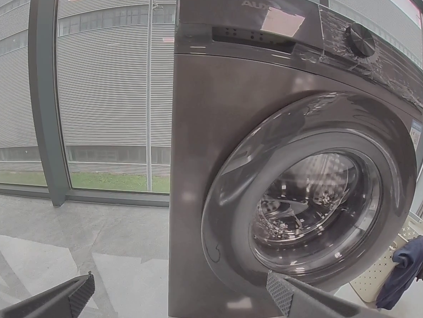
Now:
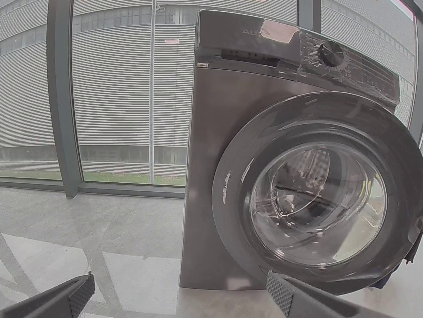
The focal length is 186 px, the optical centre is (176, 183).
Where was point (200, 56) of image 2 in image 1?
[185, 37]
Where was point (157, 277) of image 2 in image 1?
[145, 301]
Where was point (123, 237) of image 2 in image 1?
[109, 253]
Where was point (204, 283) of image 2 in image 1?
[196, 312]
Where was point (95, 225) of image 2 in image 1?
[81, 238]
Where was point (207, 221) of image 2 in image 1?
[197, 252]
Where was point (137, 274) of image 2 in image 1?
[123, 298]
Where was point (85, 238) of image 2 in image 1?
[69, 253]
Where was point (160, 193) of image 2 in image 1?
[152, 202]
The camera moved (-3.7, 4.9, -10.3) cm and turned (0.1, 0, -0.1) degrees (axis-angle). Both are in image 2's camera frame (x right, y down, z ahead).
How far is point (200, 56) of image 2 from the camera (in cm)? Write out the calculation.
In image 1: (185, 37)
Lens distortion: too large to triangulate
Depth by eye: about 31.8 cm
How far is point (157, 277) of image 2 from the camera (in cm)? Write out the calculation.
In image 1: (145, 301)
Lens distortion: too large to triangulate
Depth by eye: about 69.7 cm
